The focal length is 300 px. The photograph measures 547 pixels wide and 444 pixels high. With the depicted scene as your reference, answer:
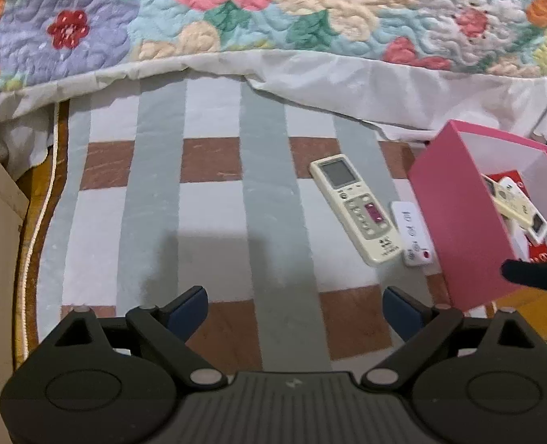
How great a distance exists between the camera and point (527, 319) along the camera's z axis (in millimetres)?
305

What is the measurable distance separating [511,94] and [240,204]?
0.465 meters

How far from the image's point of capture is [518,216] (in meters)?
0.322

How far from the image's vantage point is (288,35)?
31.1cm

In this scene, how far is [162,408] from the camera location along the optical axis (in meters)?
0.049

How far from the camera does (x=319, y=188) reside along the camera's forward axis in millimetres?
344

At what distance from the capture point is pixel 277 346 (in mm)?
258

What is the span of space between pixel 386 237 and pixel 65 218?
1.181 ft

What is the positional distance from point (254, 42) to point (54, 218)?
1.022 feet

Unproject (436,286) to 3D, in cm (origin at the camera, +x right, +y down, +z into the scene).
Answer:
(18.8, 7.6, 30.7)

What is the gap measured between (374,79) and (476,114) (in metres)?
0.221

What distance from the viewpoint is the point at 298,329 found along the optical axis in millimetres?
269

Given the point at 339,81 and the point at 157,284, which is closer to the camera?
the point at 157,284

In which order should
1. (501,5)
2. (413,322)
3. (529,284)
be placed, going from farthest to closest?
(501,5), (529,284), (413,322)

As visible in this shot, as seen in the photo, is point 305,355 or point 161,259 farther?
point 161,259

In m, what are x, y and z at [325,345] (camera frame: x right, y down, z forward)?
(0.048, 0.116, 0.264)

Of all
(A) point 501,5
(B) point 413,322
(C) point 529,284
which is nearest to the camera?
(B) point 413,322

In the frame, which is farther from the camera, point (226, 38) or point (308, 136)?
point (308, 136)

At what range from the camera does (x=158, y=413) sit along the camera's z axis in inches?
1.88

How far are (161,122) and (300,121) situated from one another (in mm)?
183

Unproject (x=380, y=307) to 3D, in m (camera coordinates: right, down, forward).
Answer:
(0.109, 0.088, 0.288)

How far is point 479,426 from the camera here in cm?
3.7

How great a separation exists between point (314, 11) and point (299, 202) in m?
0.230
